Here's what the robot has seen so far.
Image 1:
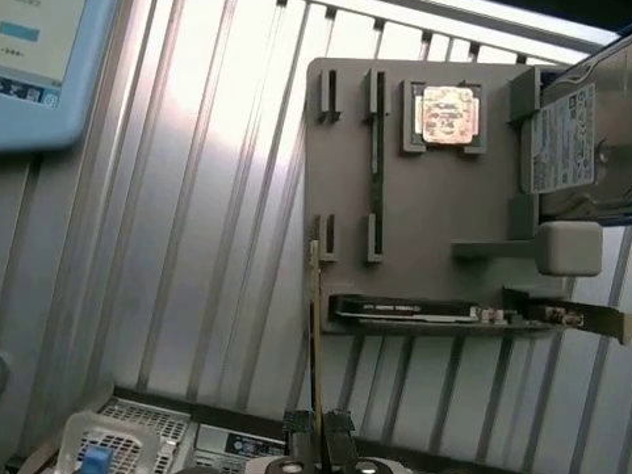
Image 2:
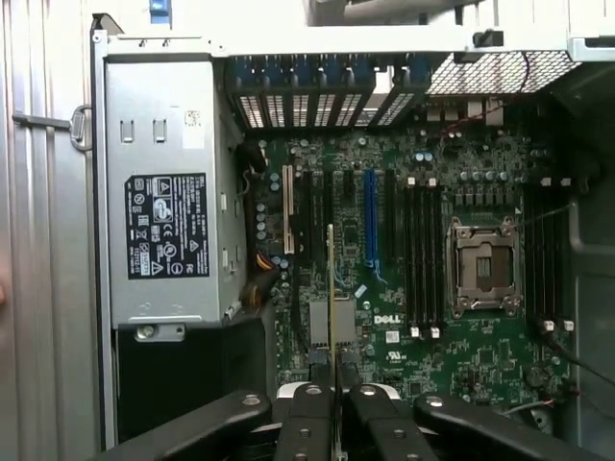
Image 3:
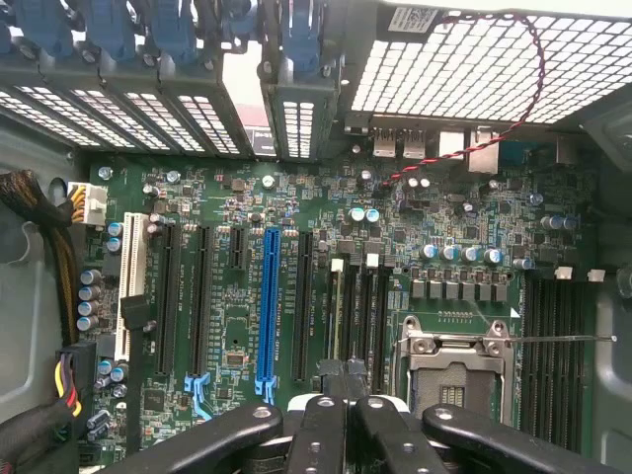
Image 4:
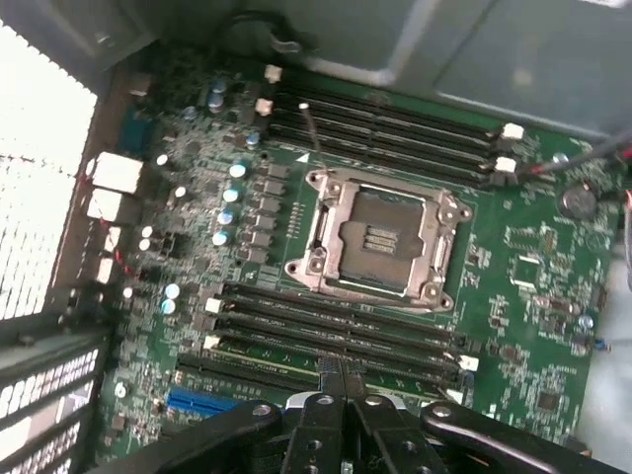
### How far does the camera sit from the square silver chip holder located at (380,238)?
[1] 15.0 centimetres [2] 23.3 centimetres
2

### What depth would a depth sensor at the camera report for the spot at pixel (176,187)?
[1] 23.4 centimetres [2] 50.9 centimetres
1

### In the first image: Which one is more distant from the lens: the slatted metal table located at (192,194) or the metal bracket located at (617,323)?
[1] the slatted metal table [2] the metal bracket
1

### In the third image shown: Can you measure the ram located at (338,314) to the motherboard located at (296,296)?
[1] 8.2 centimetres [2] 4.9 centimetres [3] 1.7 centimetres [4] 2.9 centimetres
4

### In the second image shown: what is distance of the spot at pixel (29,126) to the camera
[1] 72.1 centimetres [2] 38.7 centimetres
2

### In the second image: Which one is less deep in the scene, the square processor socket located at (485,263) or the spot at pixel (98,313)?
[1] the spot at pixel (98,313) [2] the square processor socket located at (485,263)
1

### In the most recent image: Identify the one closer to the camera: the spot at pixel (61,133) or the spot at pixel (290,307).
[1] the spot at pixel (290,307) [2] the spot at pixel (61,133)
2

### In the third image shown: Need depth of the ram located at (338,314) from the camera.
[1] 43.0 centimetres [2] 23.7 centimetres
2

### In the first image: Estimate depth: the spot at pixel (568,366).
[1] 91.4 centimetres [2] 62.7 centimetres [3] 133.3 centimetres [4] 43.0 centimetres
4

